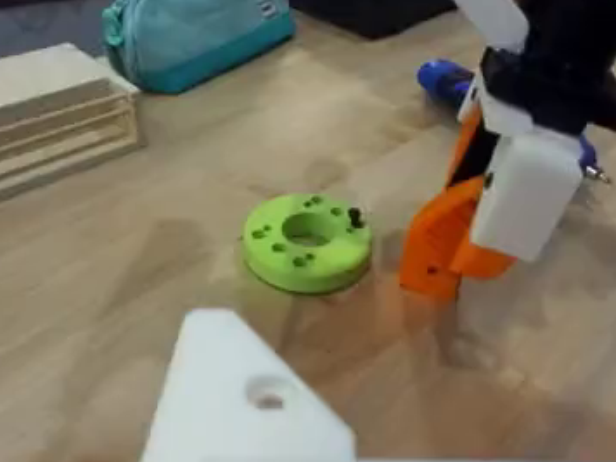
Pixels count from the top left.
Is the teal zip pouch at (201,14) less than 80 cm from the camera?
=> yes
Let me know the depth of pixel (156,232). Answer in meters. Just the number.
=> 0.452
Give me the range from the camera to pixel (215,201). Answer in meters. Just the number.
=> 0.484
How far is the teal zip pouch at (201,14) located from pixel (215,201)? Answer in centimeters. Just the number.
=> 23.1
